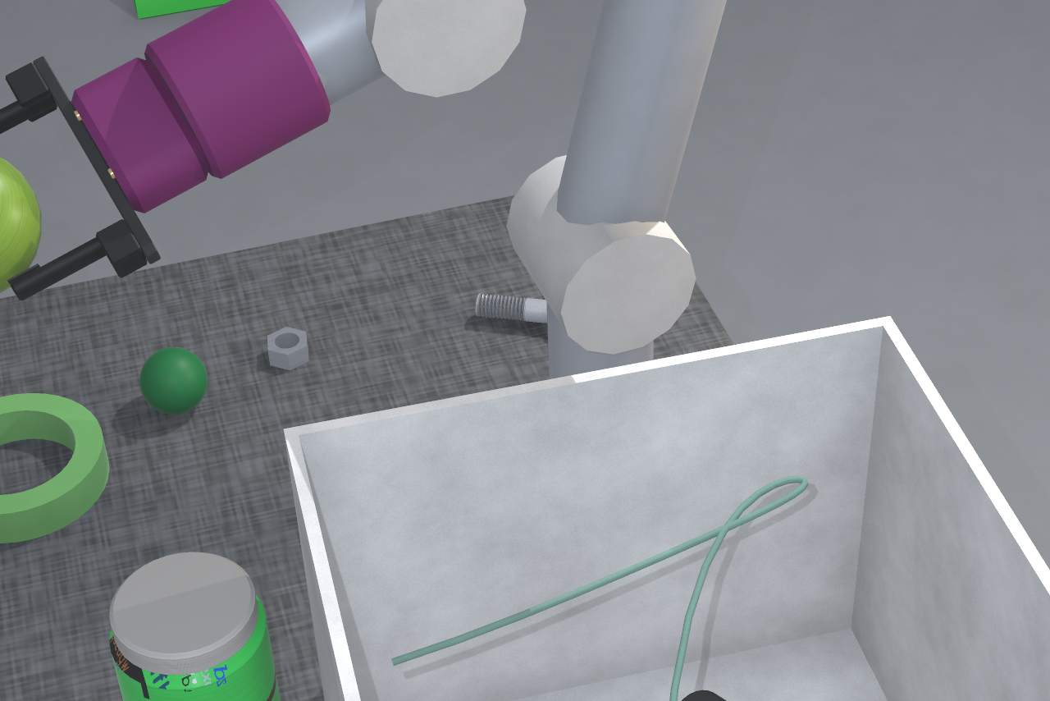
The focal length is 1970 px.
### Work out how far the jar at [191, 633] is from the camera's viewpoint.
93.4 cm.

### Depth of the point at [865, 669] from the viewer?
107.3 cm.

### The point at [234, 665] vs the ball at [173, 380]: is the first one nearer the camera?
Yep.

### Check which of the nut at [288, 348] and the point at [848, 528] is farther from the camera.
The nut at [288, 348].

### What's the distance from my viewpoint to the point at [274, 639]?
110.9 cm.

### The point at [515, 575] vs the point at [321, 363], which is nearer the lens?
The point at [515, 575].

